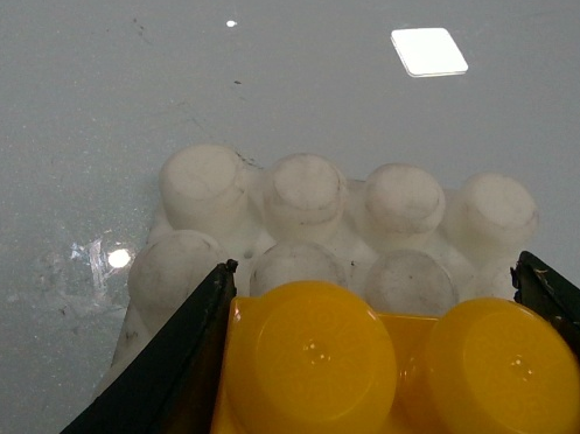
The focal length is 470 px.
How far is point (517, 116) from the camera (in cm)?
21.4
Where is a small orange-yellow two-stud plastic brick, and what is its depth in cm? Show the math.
Position in the image: (315, 364)
Edge pixels: (225, 357), (574, 357)
Span in pixels = 574 − 225 = 349 px
True span ≈ 5.5 cm
Distance from the camera = focal length × true span / span in pixels = 470 × 5.5 / 349 = 7.4 cm
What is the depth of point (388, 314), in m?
0.085
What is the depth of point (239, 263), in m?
0.135
